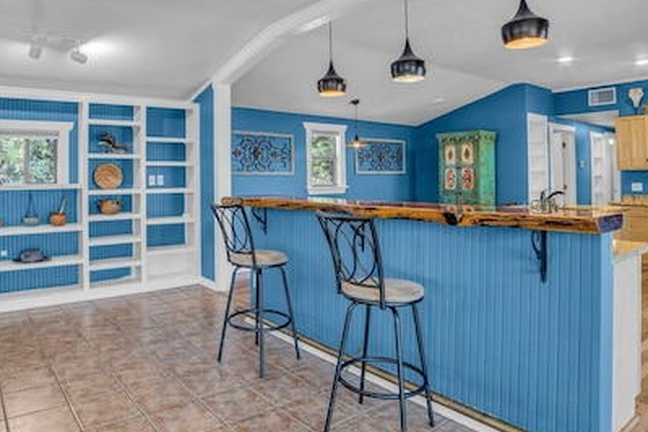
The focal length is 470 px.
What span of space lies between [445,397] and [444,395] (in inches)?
0.5

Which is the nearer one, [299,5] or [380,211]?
[380,211]

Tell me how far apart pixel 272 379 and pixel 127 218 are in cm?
309

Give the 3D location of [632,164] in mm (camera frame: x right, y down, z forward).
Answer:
(4262, -748, 7313)

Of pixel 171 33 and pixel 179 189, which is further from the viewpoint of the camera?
pixel 179 189

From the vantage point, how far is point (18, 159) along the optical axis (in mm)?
4836

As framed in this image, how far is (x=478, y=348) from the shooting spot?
105 inches

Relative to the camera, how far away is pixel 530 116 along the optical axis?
794 centimetres

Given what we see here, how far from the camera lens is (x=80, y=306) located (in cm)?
471

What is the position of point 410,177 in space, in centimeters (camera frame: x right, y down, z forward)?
(163, -78, 963)

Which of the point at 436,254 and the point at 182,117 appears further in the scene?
the point at 182,117

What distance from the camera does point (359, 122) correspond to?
336 inches

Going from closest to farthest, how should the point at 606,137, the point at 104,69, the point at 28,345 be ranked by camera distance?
the point at 28,345
the point at 104,69
the point at 606,137

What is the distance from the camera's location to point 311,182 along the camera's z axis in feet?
25.8

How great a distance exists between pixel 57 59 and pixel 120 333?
2.72 m

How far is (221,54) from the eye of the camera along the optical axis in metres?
4.66

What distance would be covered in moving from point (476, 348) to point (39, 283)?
4721 mm

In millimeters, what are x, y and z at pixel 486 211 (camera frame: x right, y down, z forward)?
(781, -27, 2474)

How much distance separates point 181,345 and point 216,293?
1659mm

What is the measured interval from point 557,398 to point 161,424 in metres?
1.97

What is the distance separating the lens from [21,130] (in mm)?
4768

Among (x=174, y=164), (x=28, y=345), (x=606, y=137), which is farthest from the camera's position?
(x=606, y=137)

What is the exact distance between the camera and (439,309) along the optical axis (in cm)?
284
